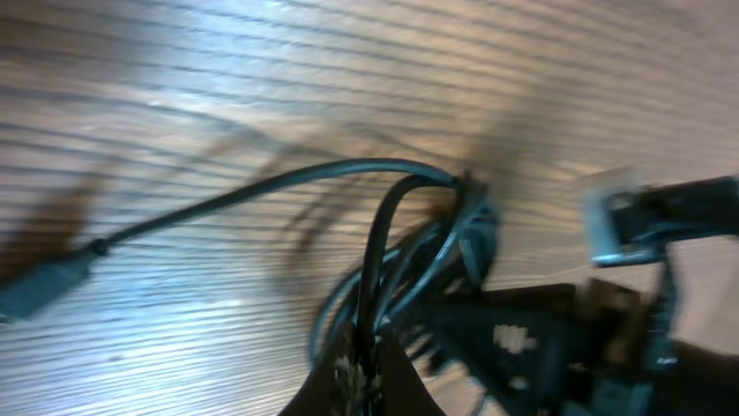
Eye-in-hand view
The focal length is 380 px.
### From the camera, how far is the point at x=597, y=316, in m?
0.17

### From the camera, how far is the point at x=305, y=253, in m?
0.17

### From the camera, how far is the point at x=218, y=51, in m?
0.12

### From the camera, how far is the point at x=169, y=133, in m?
0.12

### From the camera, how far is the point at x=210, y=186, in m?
0.14

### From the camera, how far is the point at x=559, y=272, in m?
0.31

